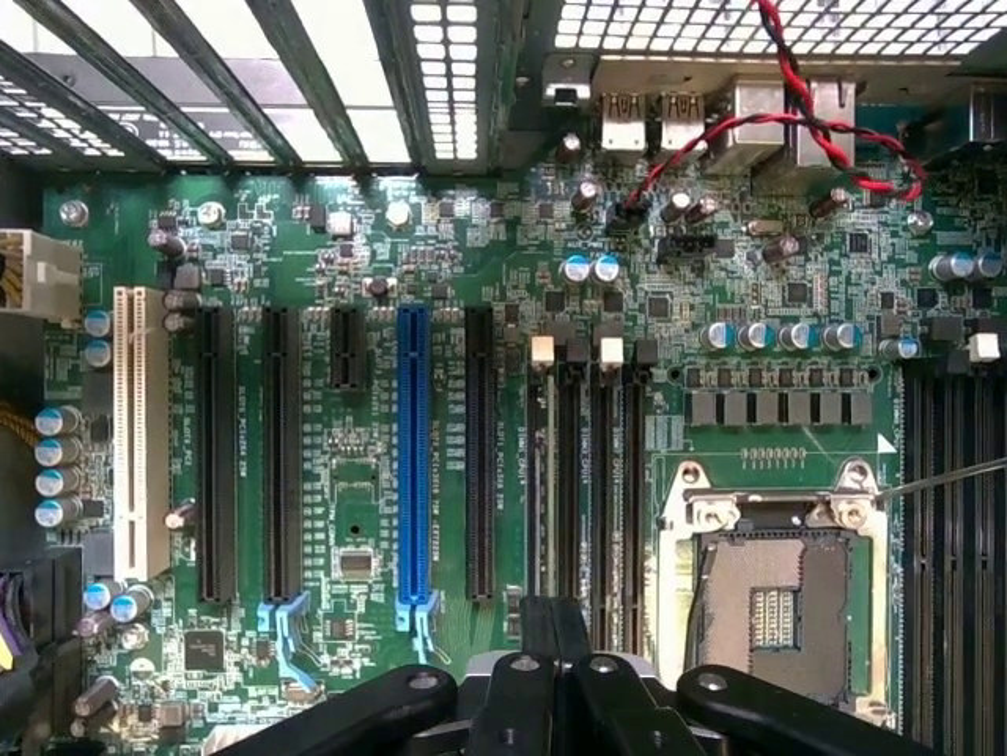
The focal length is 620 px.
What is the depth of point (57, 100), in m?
0.146
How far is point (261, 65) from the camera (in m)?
0.132
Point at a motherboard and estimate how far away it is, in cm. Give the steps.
Pixel: (368, 413)
Edges: (44, 469), (904, 436)
Span in pixels = √((904 - 44)² + (469 - 436)²) = 861 px
True span ≈ 27.2 cm
Distance from the camera = focal length · true span / span in pixels = 620 · 27.2 / 861 = 19.6 cm
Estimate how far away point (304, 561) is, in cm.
19.6
